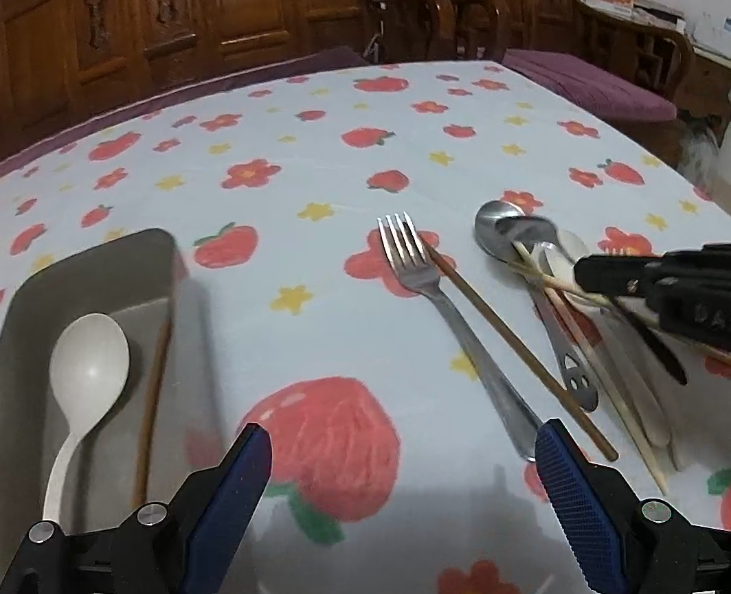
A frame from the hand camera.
1. The white spoon at (86, 373) is how far from the camera? Measure in cm.
20 cm
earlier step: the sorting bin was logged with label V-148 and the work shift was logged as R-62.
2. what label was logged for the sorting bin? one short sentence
the sorting bin's label was V-148.
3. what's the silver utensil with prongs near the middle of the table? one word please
fork
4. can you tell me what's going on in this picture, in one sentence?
a gripper is over a table with a fruit-and-flower print cloth, where a fork, spoons and chopsticks lie to the right of a grey container holding a white spoon and a brown stick.
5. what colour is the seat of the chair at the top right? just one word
purple
